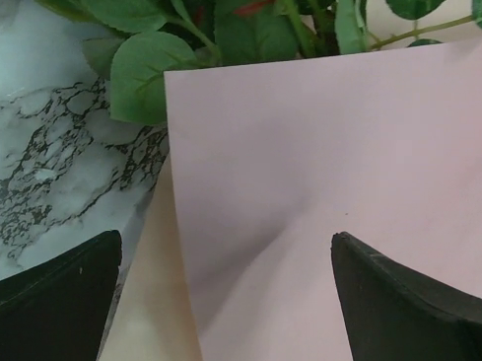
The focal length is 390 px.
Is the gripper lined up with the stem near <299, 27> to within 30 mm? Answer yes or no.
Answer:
No.
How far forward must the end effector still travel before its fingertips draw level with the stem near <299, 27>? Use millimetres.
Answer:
About 60 mm.
